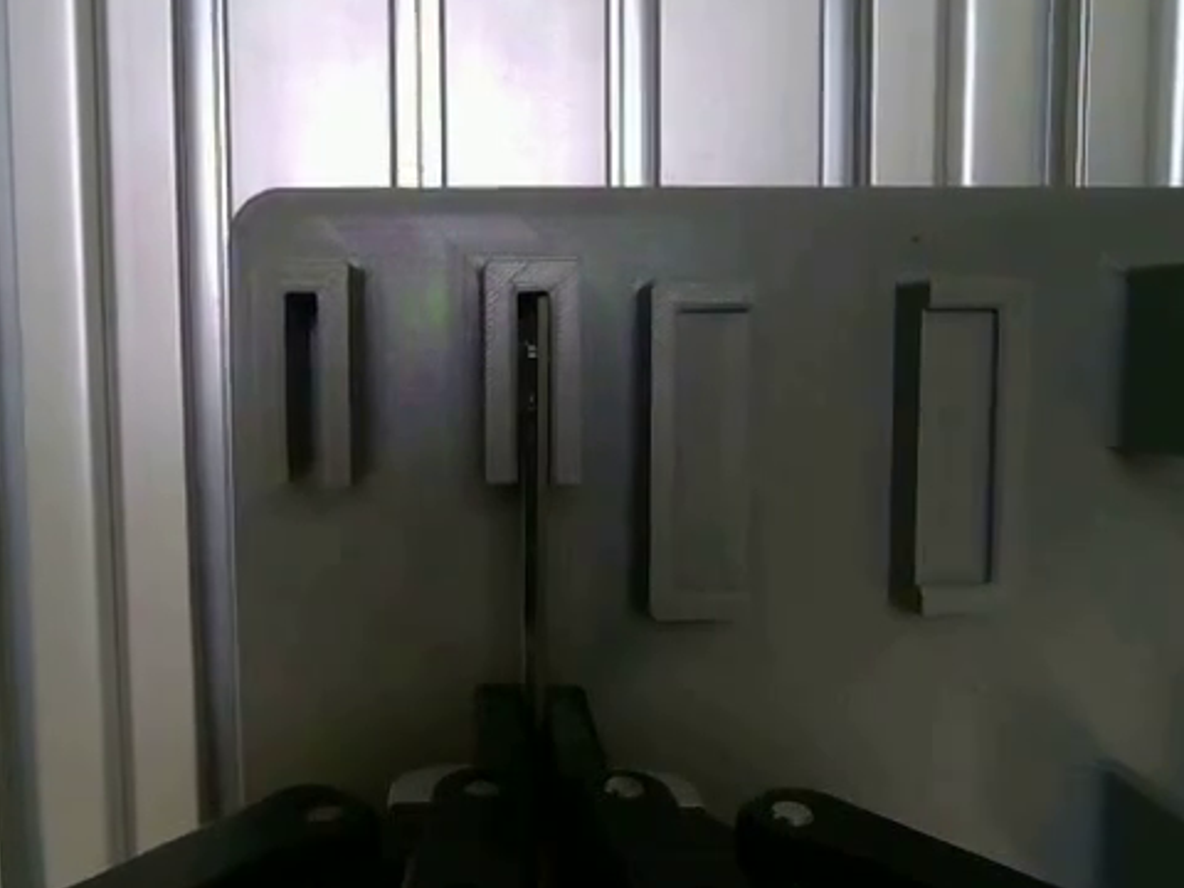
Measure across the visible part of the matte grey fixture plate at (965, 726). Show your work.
Real span ≈ 11.2 cm
Edges: (733, 191), (733, 802)
Span in pixels = 802 - 191 = 611 px
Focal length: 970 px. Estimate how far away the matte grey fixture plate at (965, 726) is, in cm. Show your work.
Depth = focal length × real span / span in pixels = 970 × 11.2 / 611 = 17.8 cm
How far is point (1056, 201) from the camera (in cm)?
17.4
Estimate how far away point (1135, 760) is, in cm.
18.0
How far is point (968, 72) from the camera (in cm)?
17.9
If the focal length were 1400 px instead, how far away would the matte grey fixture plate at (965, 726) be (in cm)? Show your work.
Depth = focal length × real span / span in pixels = 1400 × 11.2 / 611 = 25.7 cm
